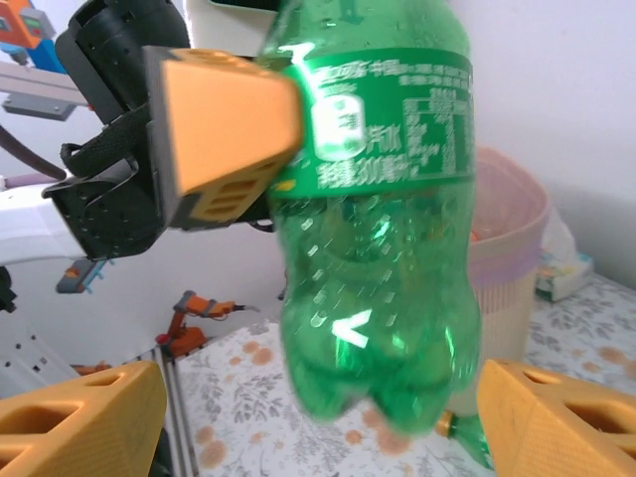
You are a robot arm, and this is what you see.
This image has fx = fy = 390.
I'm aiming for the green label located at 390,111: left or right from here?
right
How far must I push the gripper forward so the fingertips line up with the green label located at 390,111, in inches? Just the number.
0.9
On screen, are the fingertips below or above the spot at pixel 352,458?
Above
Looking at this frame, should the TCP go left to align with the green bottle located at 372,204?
Nope
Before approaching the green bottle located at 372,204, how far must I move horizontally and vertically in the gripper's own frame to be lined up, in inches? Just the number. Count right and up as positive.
0.5, 1.5
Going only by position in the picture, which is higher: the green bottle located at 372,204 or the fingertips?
The green bottle located at 372,204
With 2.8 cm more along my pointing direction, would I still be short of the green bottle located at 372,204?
Nope
